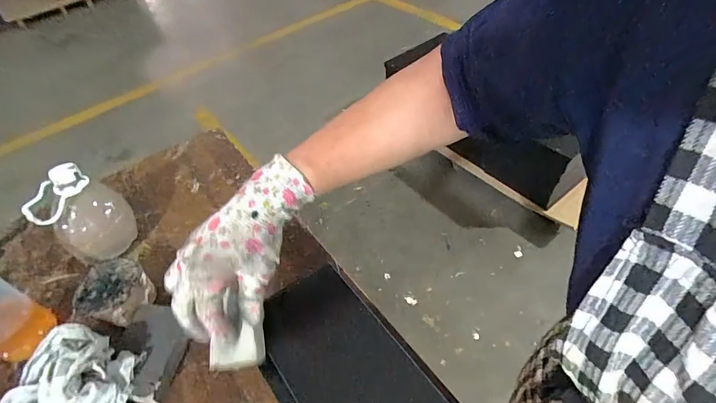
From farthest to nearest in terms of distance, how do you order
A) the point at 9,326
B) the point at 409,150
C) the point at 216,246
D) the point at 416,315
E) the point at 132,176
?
the point at 416,315 → the point at 132,176 → the point at 9,326 → the point at 409,150 → the point at 216,246

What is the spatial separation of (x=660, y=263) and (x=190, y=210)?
23.13 inches

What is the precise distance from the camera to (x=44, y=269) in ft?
1.813

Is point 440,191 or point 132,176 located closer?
point 132,176

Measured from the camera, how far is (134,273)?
1.545 ft

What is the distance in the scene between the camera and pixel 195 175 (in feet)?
2.157

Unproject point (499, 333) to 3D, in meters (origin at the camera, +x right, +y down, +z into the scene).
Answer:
(0.445, 0.415, 1.233)

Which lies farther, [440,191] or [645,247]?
[440,191]

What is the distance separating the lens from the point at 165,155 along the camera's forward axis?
0.693 meters

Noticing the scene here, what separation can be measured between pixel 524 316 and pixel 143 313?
1.137 metres

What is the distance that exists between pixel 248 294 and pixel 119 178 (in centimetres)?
46.2

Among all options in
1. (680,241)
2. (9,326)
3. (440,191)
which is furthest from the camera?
(440,191)

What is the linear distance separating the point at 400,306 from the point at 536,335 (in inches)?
16.99

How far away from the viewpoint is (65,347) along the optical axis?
1.362ft

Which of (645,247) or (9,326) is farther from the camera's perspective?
(9,326)

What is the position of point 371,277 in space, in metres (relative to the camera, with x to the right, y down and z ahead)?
(0.047, 0.268, 1.389)

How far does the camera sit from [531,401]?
0.465 metres

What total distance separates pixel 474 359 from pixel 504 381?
9.8cm

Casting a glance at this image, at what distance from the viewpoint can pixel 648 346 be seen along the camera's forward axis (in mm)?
198

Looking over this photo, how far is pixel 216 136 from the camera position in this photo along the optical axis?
28.63 inches

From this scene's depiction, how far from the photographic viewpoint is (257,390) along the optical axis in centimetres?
41.4

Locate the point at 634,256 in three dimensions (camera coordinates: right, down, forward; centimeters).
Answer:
(13.4, 2.7, 19.1)

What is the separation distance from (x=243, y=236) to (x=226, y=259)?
0.022m
